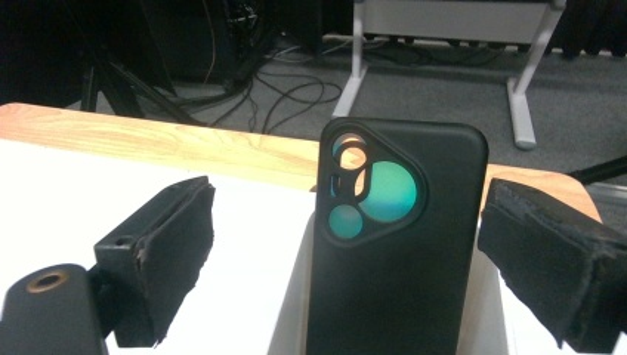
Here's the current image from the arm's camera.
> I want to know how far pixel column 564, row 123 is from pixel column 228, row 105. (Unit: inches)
60.0 in
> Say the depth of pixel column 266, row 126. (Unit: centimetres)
146.4 cm
